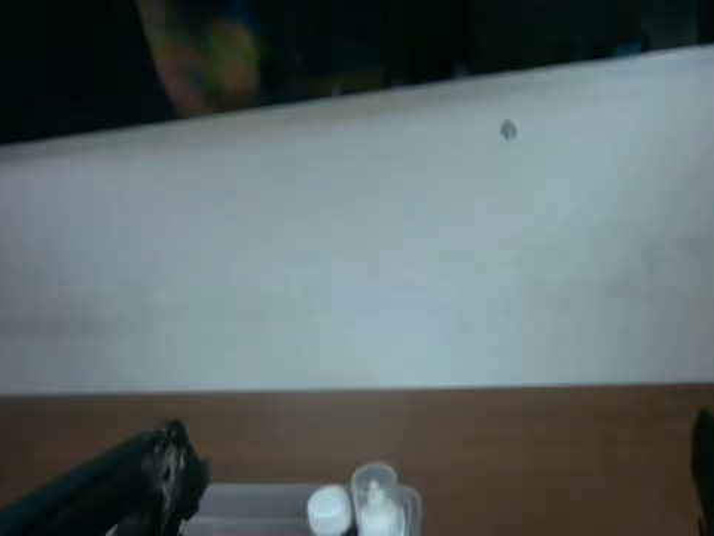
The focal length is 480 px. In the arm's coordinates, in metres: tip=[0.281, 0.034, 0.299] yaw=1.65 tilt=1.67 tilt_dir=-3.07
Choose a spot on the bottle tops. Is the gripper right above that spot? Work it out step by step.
Bottle tops: at (368, 511)
Where the gripper would land: below the picture
Gap right in the picture ≈ -0.062 m
Gap up in the picture ≈ 0.176 m
Picture right, in the arm's axes = (cos(yaw), sin(yaw)) = (cos(1.65), sin(1.65)) = (-0.079, 0.997)
Picture up, in the arm's axes = (-sin(yaw), cos(yaw)) = (-0.997, -0.079)
Move = gap right * picture right + gap up * picture up = -0.062 * (-0.079, 0.997) + 0.176 * (-0.997, -0.079) = (-0.171, -0.076) m
Target = tip + move = (0.281, 0.034) + (-0.171, -0.076) = (0.110, -0.042) m
Length of the move = sqrt((-0.171)^2 + (-0.076)^2) = 0.187 m
Lined up (within 0.02 m)? 0.187 >= 0.02, so no
